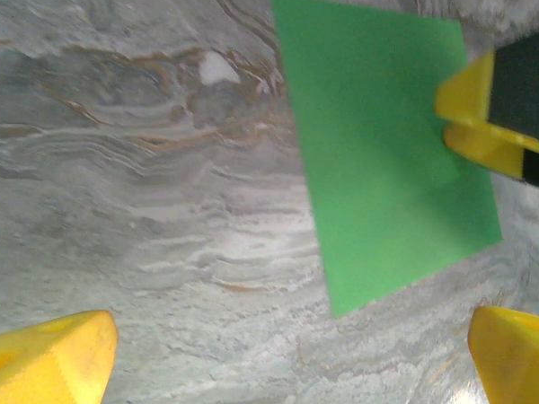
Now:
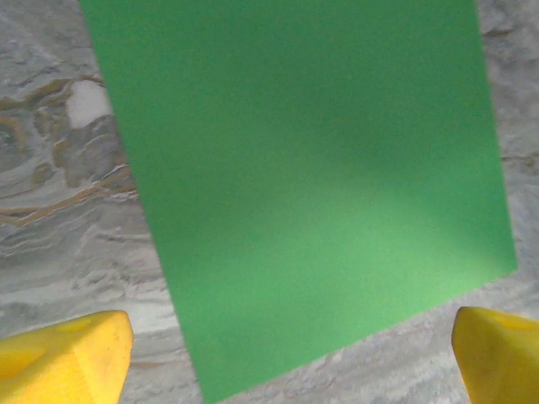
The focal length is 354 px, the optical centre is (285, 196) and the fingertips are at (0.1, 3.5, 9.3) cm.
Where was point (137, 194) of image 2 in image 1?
[242, 142]
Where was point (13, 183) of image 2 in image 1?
[154, 117]
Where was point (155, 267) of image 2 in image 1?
[251, 204]
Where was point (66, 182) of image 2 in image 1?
[192, 123]
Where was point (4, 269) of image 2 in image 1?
[140, 187]
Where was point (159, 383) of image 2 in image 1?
[247, 307]
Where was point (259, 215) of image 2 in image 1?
[331, 176]
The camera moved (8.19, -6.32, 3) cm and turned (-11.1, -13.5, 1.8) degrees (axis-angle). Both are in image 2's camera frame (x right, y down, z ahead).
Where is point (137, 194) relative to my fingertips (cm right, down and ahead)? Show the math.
Match in image 1: (242, 142)
Lens distortion: small
With the camera's turn undone = (242, 142) rotated by (11.1, 13.5, -1.8) degrees = (323, 69)
Shift in x = 323 − 137 = 186 px
Pixels from centre = 323 − 285 = 38 px
Depth = (focal length × move right − pixels from centre × move ahead) ÷ shift = (354 × 8.19 − 38 × 3) ÷ 186 = (2899.26 − 114) ÷ 186 = 2785.26 ÷ 186 = 15.0 cm
Right of the camera = (x − centre x) × depth ÷ focal length = (137 − 285) × 15.0 ÷ 354 = -6.3 cm
Down from the camera = (y − centre y) × depth ÷ focal length = (194 − 196) × 15.0 ÷ 354 = -0.1 cm
From the fingertips = (right, down, depth) − fingertips = (-6.3, -0.1, 15.0) − (0.1, 3.5, 9.3) = (-6.4, -3.6, 5.7) cm
Between the fingers? no
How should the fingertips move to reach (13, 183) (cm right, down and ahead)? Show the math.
Match in image 1: (154, 117)
Lens distortion: small
With the camera's turn undone = (154, 117) rotated by (11.1, 13.5, -1.8) degrees = (234, 51)
Shift in x = 234 − 13 = 221 px
Pixels from centre = 234 − 285 = -51 px
Depth = (focal length × move right − pixels from centre × move ahead) ÷ shift = (354 × 8.19 − (-51) × 3) ÷ 221 = (2899.26 − (-153)) ÷ 221 = 3052.26 ÷ 221 = 13.8 cm
Right of the camera ≈ -10.8 cm
Down from the camera ≈ -0.5 cm
From the fingertips = (right, down, depth) − fingertips = (-10.8, -0.5, 13.8) − (0.1, 3.5, 9.3) = (-10.9, -4.0, 4.5) cm
Between the fingers? no
